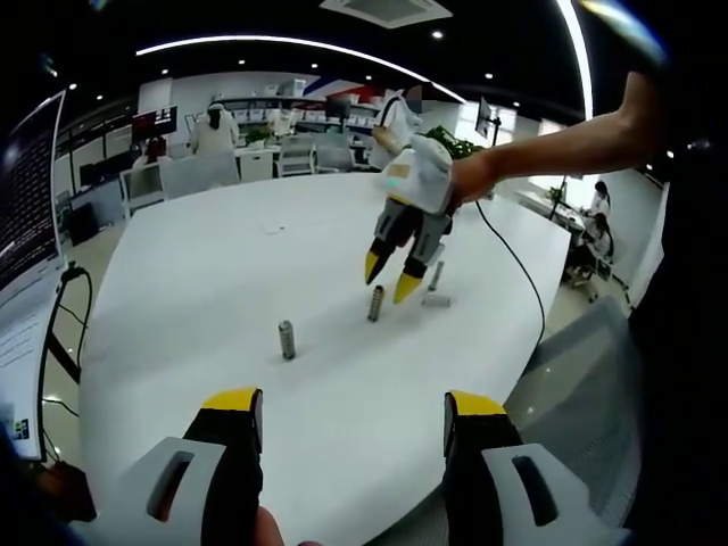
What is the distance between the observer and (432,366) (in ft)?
0.952

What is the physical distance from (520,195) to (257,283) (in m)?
3.668

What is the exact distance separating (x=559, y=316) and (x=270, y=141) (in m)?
4.336

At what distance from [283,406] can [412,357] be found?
0.172 m

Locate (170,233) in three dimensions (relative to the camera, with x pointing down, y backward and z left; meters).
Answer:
(-0.139, -0.514, 0.527)

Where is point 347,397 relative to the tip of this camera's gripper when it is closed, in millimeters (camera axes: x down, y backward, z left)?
(68, -130, 15)

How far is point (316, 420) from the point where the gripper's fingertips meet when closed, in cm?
14.0

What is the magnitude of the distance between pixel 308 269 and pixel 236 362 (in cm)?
22.9

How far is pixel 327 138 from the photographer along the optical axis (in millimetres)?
2253

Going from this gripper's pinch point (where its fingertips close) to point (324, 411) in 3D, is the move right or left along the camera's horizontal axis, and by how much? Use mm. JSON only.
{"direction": "left", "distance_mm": 39}

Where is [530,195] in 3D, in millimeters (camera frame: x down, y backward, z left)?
(-1380, -2875, -2696)

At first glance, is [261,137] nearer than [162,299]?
No

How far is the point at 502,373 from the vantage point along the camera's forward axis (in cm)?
28.3

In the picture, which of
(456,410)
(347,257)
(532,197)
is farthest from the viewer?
(532,197)

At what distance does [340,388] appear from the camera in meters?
0.254

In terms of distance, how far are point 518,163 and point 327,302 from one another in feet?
1.112

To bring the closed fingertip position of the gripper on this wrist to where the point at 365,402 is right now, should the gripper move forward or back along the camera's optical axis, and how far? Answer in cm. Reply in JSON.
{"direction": "forward", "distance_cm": 12.7}

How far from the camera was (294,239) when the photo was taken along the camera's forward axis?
0.535 metres

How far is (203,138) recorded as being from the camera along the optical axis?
5.469 ft

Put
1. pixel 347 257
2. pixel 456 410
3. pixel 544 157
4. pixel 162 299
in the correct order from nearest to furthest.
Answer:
pixel 456 410 < pixel 544 157 < pixel 162 299 < pixel 347 257

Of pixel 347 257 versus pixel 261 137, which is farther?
pixel 261 137

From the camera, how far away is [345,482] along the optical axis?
0.166 meters

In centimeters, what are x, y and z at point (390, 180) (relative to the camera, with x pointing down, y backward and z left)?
(-10.3, -22.5, -3.3)

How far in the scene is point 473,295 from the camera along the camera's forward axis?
0.435 metres

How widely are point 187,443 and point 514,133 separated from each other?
6.464 meters

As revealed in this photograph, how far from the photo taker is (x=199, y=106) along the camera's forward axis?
3224mm

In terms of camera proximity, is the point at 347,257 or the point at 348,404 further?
the point at 347,257
